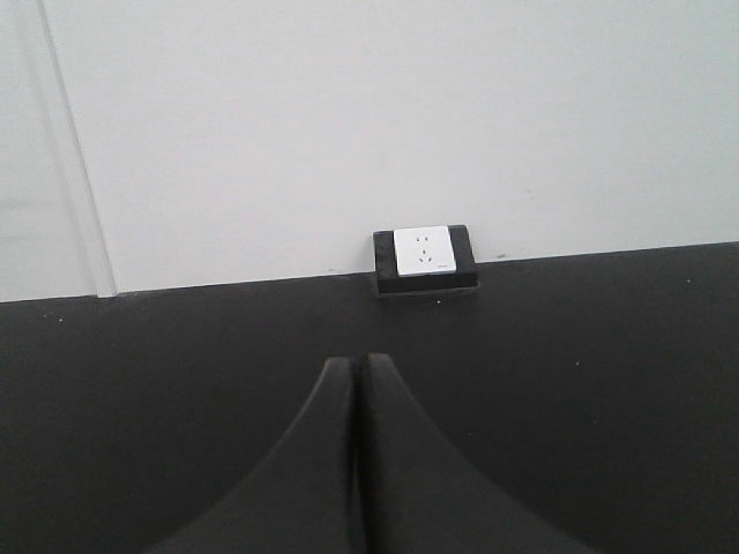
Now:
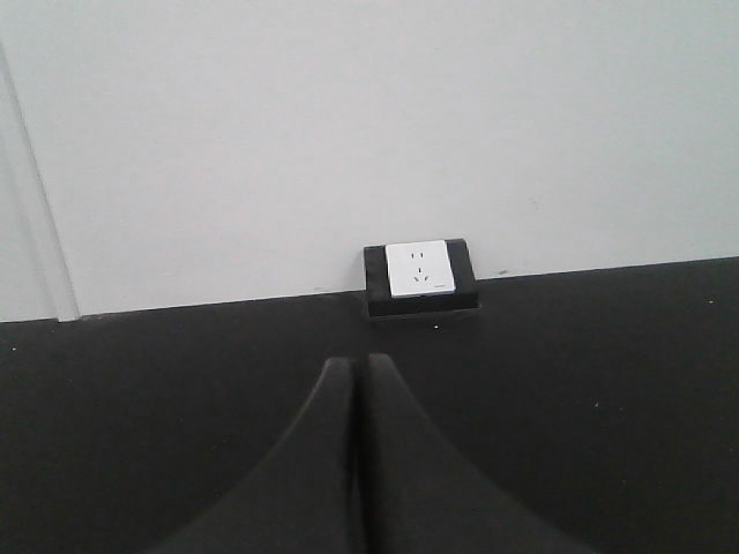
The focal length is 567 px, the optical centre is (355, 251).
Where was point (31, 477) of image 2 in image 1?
[87, 420]
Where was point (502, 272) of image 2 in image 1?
[501, 256]
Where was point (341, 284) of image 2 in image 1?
[352, 266]
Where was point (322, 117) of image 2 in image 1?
[337, 113]
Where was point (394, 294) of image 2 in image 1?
[401, 274]
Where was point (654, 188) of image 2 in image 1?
[640, 179]
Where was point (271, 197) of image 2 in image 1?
[290, 186]
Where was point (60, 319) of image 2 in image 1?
[99, 295]
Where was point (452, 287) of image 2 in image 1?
[453, 268]
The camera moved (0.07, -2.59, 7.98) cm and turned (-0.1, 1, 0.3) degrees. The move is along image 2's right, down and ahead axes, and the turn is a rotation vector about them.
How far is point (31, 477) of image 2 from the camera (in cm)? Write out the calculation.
In image 1: (87, 420)
Lens distortion: small
Corrected for the turn = (87, 420) rotated by (0.1, -1, -0.3) degrees = (76, 422)
Shift in y = 422 - 477 = -55 px
Pixels from centre = 422 - 251 = 171 px
Depth = (focal length · move down - pixels from centre · move ahead) / shift = (567 · (-2.59) - 171 · 7.98) / (-55) = (-1468.53 - 1364.58) / (-55) = -2833.11 / (-55) = 51.5 cm
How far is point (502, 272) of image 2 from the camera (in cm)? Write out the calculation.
In image 1: (501, 256)
Lens distortion: small
Corrected for the turn = (501, 256) rotated by (0.1, -1, -0.3) degrees = (491, 254)
Shift in y = 254 - 272 = -18 px
Pixels from centre = 254 - 251 = 3 px
Depth = (focal length · move down - pixels from centre · move ahead) / shift = (567 · (-2.59) - 3 · 7.98) / (-18) = (-1468.53 - 23.94) / (-18) = -1492.47 / (-18) = 82.9 cm
